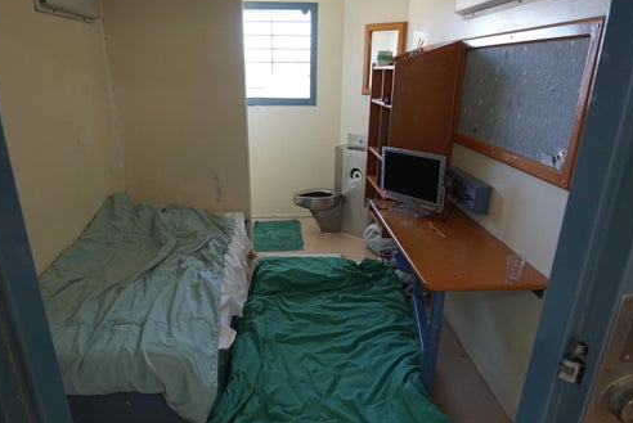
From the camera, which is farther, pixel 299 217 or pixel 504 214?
pixel 299 217

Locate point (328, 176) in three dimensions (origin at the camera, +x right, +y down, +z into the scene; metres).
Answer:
(0.12, -0.36, 4.59)

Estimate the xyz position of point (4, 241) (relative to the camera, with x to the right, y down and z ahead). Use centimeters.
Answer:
(-41, 4, 55)

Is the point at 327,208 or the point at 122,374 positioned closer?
the point at 122,374

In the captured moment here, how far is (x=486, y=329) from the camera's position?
2263 mm

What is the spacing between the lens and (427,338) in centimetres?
199

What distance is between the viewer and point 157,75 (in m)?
3.03

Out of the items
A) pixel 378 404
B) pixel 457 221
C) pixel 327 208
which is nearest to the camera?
pixel 378 404

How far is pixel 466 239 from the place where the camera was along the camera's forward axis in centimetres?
223

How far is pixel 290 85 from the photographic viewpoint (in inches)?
174

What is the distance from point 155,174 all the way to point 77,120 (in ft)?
2.63

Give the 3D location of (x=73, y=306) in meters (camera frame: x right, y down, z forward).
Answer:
(-1.09, 0.43, 1.87)

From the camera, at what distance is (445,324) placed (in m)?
2.78

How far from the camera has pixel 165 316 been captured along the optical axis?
1857 millimetres

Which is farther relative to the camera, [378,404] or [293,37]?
[293,37]

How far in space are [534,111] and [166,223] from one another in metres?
2.19

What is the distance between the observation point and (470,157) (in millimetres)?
2502

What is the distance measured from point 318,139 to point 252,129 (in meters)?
0.68

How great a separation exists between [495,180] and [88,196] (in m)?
2.33

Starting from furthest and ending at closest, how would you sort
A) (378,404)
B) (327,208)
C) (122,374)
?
(327,208) → (378,404) → (122,374)

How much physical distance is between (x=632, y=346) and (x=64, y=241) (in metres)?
2.47

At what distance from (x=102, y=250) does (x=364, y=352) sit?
1591 millimetres

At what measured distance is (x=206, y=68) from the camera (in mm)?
3068
